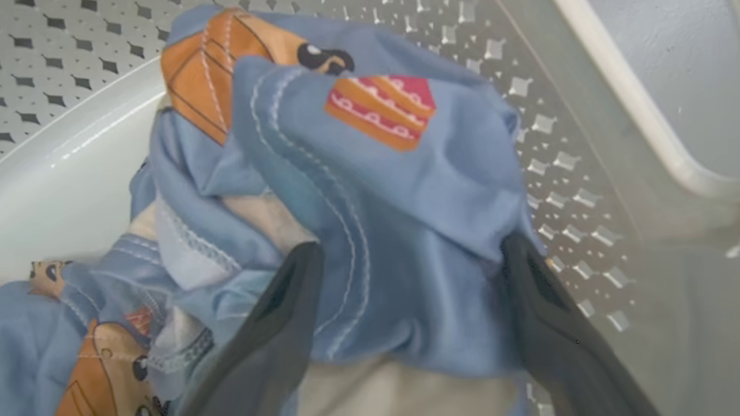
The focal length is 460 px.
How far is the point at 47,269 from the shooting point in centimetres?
18.0

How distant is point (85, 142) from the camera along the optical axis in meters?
0.19

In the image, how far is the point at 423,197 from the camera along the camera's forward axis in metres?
0.08

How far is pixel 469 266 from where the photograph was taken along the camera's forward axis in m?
0.08

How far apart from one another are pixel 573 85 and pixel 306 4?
92mm

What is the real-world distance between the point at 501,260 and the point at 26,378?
150 mm

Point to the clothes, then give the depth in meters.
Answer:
(385, 176), 0.080 meters

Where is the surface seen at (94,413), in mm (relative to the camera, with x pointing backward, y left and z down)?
(-146, 80, 60)

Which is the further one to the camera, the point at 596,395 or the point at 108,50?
the point at 108,50

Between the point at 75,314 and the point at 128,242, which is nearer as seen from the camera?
the point at 128,242

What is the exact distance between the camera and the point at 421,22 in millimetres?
121

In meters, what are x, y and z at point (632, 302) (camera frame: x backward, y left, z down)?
(-0.116, -0.066, 0.024)

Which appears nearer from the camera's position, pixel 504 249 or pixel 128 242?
pixel 504 249

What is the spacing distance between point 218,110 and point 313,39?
2.7 cm

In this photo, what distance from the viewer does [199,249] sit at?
111mm

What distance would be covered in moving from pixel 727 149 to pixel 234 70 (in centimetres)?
26.2

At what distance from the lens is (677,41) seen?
0.23m

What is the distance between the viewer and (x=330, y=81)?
88 mm
